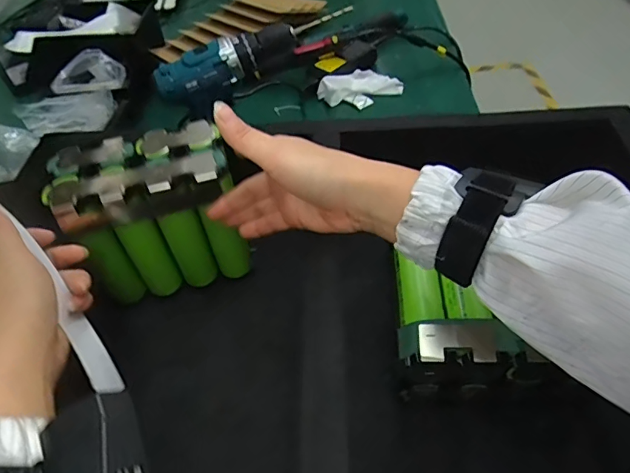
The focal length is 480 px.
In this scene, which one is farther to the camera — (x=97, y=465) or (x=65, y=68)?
(x=65, y=68)

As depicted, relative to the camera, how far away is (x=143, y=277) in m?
0.436

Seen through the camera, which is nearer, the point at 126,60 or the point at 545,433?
the point at 545,433

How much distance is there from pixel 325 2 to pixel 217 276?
81.8 cm

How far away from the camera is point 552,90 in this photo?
6.977 ft

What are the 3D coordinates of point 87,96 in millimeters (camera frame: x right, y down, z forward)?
(-356, -219, 751)

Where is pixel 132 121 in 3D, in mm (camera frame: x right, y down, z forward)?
(-328, -206, 861)

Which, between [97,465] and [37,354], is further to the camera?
[37,354]

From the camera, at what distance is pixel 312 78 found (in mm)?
883

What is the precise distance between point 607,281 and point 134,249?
34.3 centimetres

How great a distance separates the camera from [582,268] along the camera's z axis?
0.212m

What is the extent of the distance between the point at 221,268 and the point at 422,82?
55.2 cm

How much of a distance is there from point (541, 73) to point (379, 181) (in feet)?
6.891

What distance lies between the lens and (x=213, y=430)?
36.7 cm

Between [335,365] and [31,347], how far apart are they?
0.532 feet

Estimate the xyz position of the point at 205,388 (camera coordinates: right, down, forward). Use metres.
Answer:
(-0.087, 0.120, 0.381)

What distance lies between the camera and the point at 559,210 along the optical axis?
0.823 feet

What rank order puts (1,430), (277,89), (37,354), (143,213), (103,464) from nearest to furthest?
(103,464) → (1,430) → (37,354) → (143,213) → (277,89)

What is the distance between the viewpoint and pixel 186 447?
0.356 metres

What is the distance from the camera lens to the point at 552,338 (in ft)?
0.812

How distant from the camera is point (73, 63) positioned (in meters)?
0.848

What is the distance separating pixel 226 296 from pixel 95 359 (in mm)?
145

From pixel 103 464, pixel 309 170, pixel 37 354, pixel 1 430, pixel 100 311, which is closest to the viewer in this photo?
pixel 103 464
